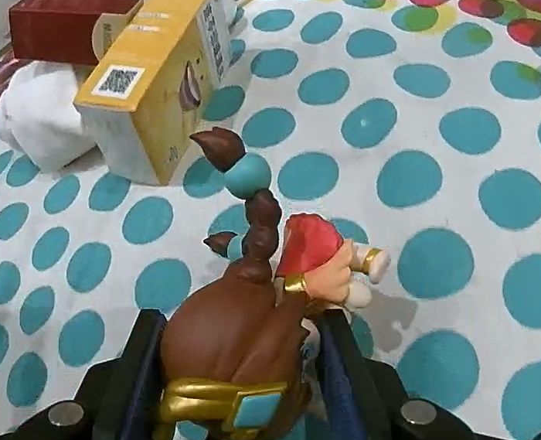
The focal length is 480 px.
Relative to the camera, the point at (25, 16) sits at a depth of 186 mm.
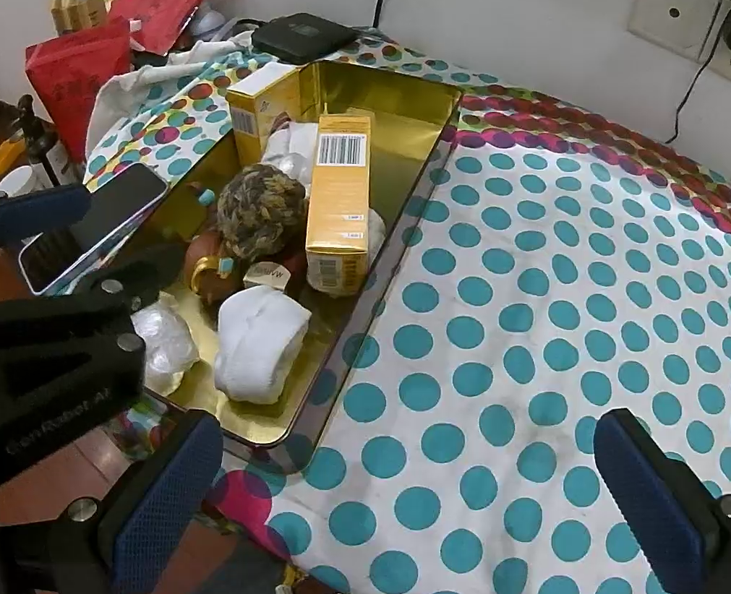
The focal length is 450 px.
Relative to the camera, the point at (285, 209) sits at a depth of 248 mm.
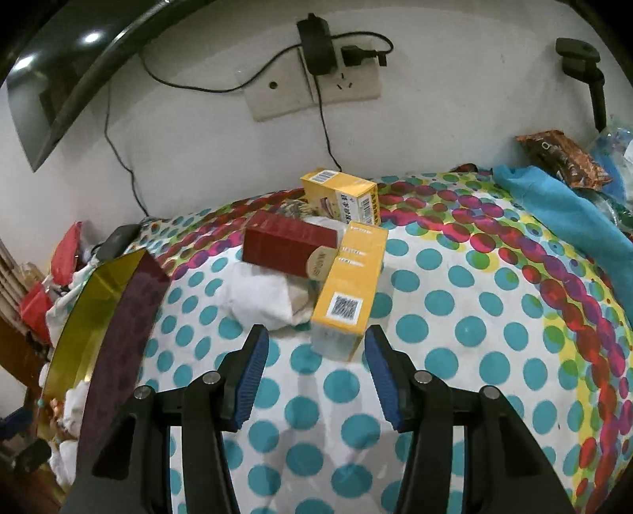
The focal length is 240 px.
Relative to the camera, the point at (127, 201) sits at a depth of 400 mm.
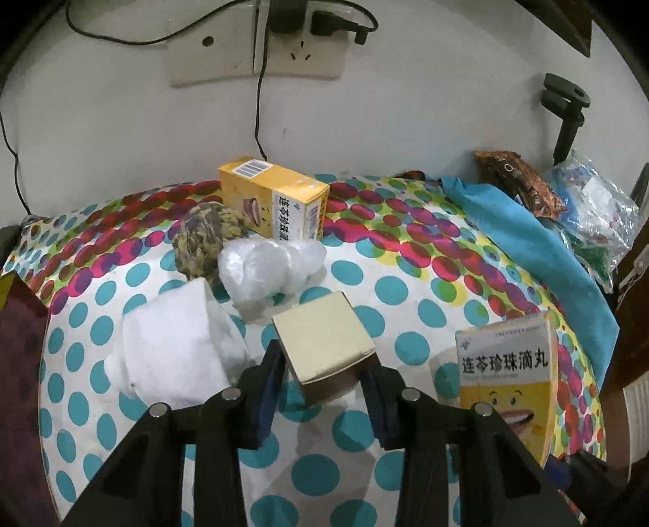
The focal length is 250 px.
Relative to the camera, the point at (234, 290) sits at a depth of 125 mm.
